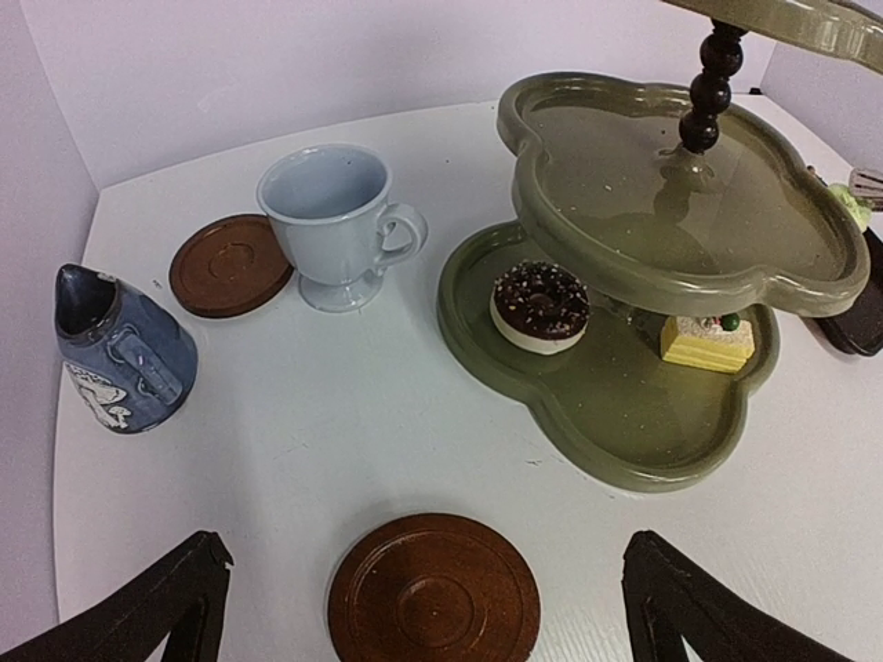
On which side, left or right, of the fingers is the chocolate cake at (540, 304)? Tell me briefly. That's right.
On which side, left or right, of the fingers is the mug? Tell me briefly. That's left.
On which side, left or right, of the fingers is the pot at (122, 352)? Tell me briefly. That's left.
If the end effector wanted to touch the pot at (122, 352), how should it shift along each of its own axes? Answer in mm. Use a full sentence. Move the gripper 177 mm left, 27 mm down and 141 mm forward.
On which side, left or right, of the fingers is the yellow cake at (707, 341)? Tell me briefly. That's right.
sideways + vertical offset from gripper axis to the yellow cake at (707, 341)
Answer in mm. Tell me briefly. Move the gripper 193 mm right and 46 mm down.
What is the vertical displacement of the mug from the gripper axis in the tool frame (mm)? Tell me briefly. Looks like 29 mm up.
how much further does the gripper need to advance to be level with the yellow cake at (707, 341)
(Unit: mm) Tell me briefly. Something like 192 mm.
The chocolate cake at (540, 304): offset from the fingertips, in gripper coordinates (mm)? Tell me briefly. Move 75 mm right, 32 mm down and 221 mm forward.
